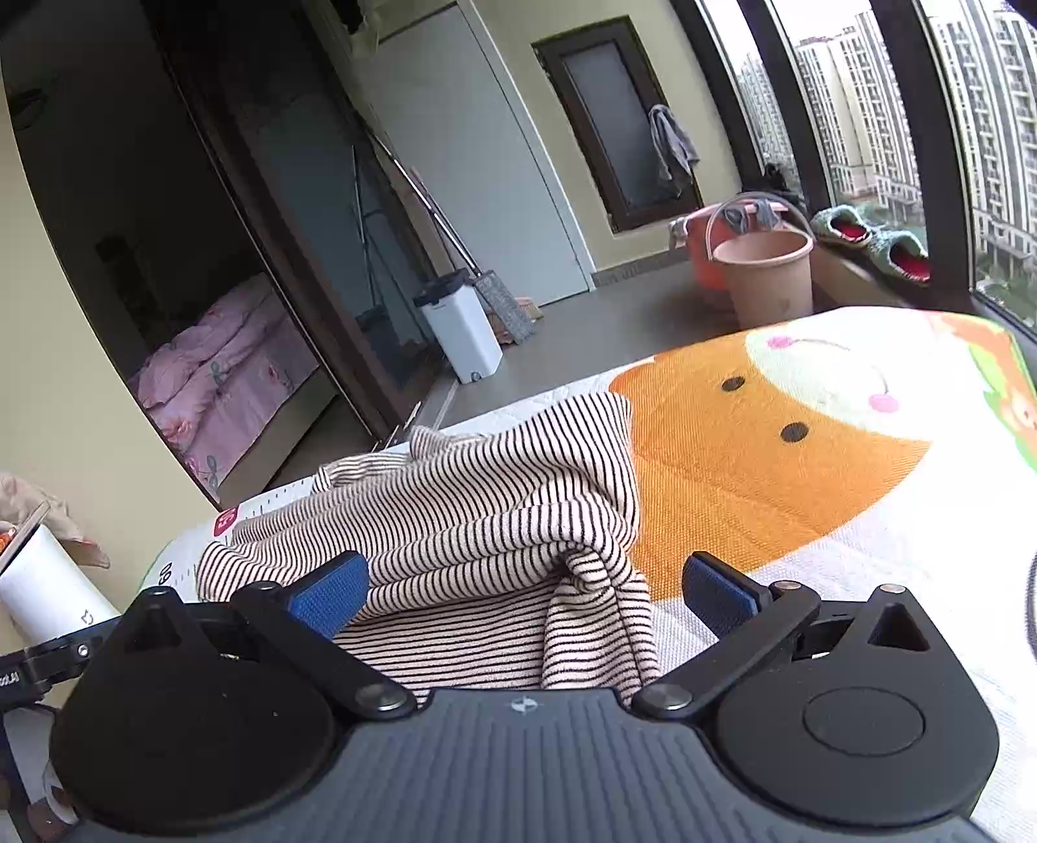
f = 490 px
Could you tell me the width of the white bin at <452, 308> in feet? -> 0.7
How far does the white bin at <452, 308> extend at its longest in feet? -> 1.4
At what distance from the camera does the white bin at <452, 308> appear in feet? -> 5.7
